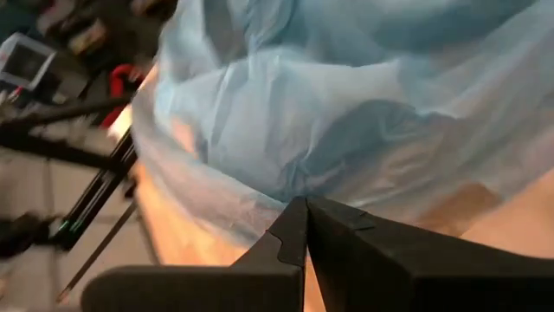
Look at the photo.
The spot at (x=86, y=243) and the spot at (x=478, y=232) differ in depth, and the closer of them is the spot at (x=478, y=232).
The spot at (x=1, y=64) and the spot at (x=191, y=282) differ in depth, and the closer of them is the spot at (x=191, y=282).
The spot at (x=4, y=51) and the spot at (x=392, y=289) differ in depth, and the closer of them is the spot at (x=392, y=289).
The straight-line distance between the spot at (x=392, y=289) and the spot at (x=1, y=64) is 2578 mm.
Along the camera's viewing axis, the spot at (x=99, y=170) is 604 mm out.
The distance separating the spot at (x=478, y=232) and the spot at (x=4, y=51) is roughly 2533 mm.
